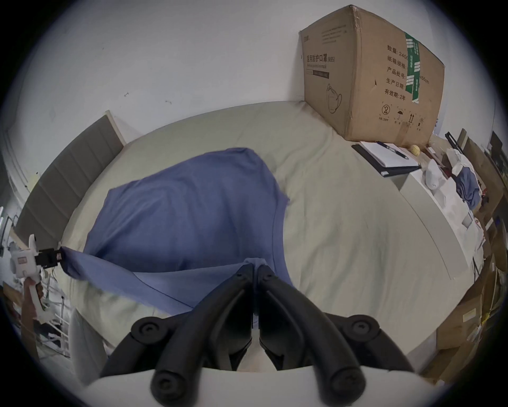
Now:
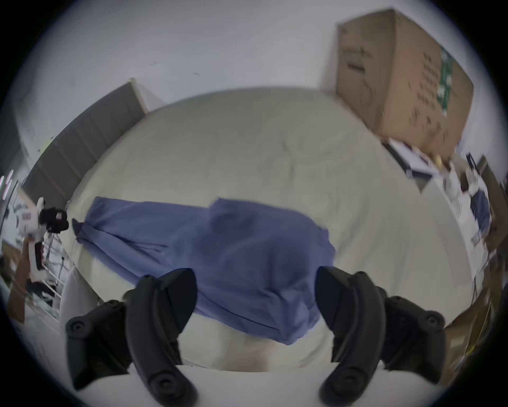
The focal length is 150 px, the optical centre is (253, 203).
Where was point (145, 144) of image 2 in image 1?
[123, 181]
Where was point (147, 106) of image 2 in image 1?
[124, 138]
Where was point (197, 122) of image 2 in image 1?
[168, 154]
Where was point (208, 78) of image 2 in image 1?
[180, 104]
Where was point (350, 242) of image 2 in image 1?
[320, 265]
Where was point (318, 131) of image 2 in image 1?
[284, 149]
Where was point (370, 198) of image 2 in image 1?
[342, 212]
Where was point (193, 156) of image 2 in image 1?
[164, 193]
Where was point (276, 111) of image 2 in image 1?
[243, 132]
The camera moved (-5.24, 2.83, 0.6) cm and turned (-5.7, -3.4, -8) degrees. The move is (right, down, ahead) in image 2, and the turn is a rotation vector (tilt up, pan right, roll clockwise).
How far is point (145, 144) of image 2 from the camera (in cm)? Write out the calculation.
Match in image 1: (123, 181)
Lens distortion: too large to triangulate
Estimated depth: about 47.8 cm
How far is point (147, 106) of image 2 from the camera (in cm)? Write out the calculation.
Match in image 1: (124, 138)
Lens distortion: too large to triangulate
Estimated depth: about 92.0 cm
